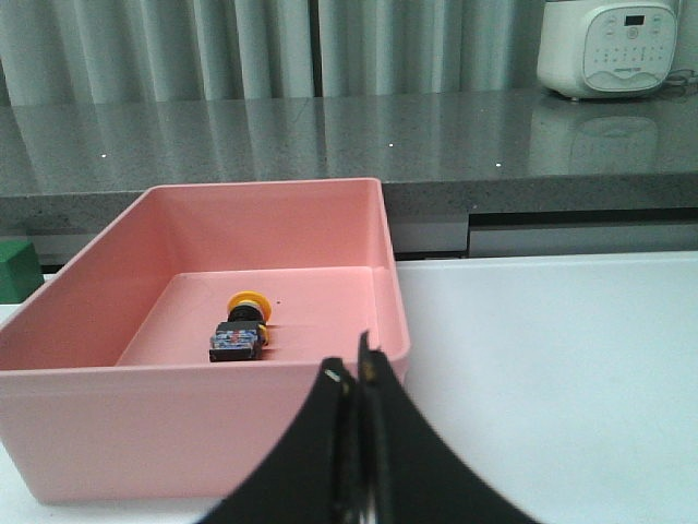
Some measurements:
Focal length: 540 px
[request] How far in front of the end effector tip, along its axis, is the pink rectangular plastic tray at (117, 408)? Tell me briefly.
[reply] 14.1 cm forward.
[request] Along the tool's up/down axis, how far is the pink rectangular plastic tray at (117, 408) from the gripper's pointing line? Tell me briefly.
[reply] Around 10.9 cm down, I think.
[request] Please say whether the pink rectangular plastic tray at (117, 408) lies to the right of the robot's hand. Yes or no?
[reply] No
